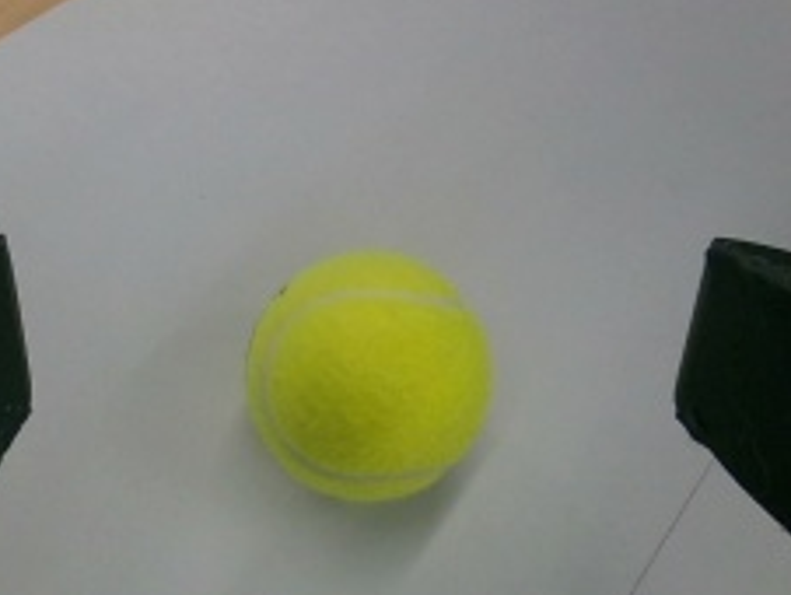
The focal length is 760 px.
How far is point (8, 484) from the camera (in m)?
0.219
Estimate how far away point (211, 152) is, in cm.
28.4
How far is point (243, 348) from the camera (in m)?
0.248
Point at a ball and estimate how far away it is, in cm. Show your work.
Location: (369, 376)
Edge pixels: (283, 290), (456, 463)
Size in pixels = √((456 - 283)² + (463 - 290)²) = 245 px
True size ≈ 6.3 cm
Distance from the camera = focal length · true size / size in pixels = 760 · 6.3 / 245 = 19.5 cm
